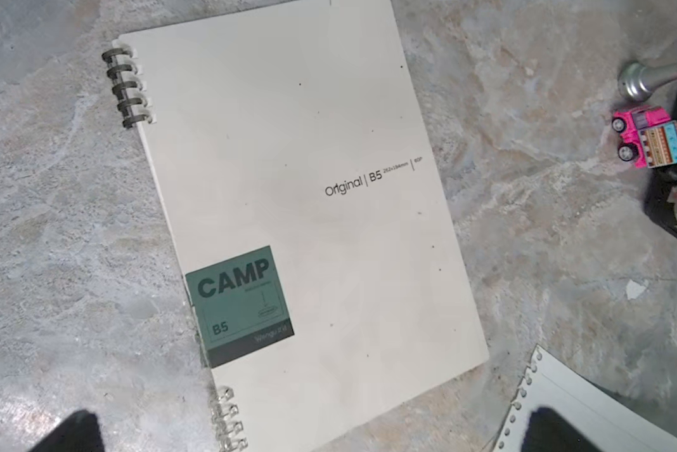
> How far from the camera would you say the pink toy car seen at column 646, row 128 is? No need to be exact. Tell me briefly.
That's 33 cm.
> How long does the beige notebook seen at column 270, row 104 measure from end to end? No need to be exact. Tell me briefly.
It's about 27 cm long.
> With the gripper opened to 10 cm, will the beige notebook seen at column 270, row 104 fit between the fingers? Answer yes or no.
no
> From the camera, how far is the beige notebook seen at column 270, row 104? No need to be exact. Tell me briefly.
Its depth is about 29 cm.
